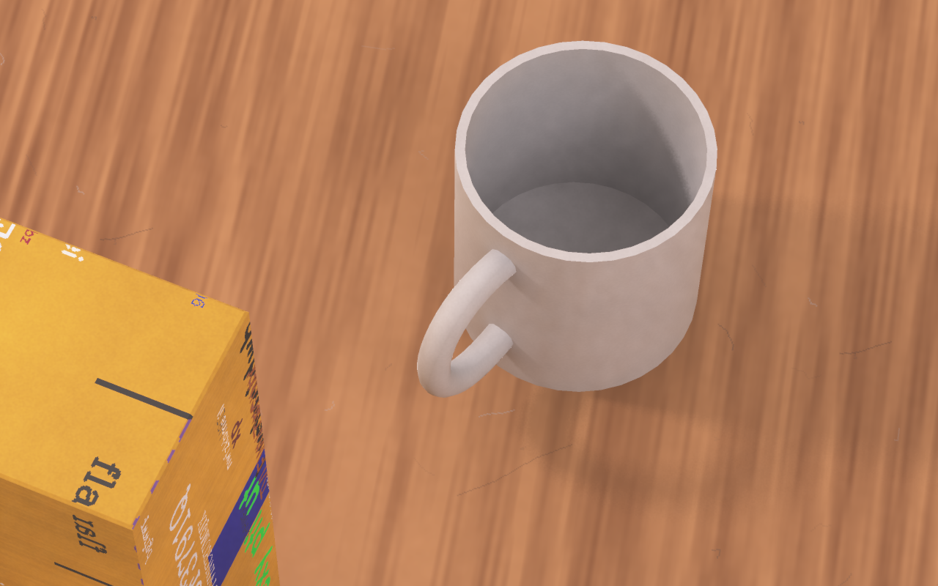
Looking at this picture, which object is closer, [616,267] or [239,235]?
[616,267]

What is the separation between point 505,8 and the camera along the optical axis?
1017 millimetres

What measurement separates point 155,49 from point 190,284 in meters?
0.092

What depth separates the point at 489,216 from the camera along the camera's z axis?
2.896 feet

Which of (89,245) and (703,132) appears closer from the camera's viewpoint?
(703,132)

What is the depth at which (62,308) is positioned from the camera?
0.728m

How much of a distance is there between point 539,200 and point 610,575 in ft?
0.433

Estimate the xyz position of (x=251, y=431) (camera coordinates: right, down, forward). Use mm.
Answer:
(-56, 36, 773)

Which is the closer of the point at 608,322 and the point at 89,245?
the point at 608,322

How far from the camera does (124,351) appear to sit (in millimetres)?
722

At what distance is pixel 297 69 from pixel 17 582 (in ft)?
0.950

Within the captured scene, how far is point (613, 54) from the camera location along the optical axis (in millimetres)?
913

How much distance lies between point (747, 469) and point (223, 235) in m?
0.185

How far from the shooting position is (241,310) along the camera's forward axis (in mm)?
728

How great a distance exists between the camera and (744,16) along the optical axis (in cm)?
101.6

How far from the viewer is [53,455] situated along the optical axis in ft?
2.324

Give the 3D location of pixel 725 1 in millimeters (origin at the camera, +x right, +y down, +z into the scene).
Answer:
(86, -99, 1019)

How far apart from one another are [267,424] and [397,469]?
4.4 centimetres

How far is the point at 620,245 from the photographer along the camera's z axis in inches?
38.05

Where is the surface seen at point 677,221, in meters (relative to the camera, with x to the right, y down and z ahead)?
(0.061, -0.021, 0.882)
